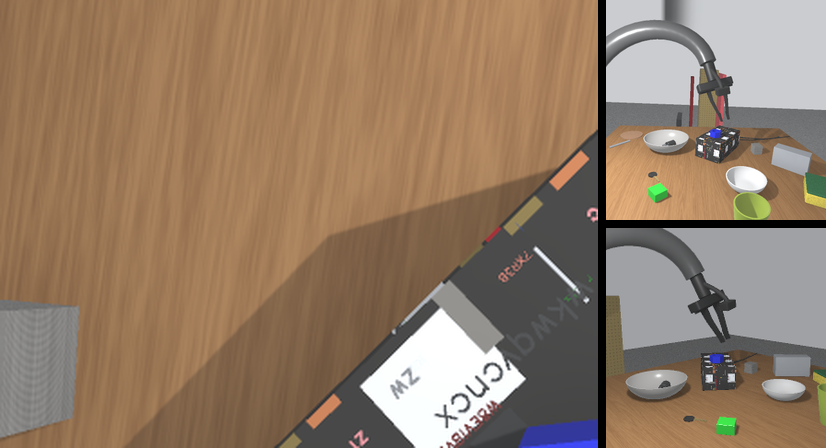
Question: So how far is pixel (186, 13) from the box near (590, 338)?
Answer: around 0.163 meters

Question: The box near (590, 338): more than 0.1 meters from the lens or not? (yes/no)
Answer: yes

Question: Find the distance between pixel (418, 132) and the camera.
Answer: around 0.241 meters

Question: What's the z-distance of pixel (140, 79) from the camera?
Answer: around 0.270 meters

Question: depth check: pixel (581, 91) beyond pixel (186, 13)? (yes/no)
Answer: no

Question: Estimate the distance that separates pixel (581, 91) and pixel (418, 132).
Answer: around 0.045 meters

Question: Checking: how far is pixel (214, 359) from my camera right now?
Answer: around 0.258 meters

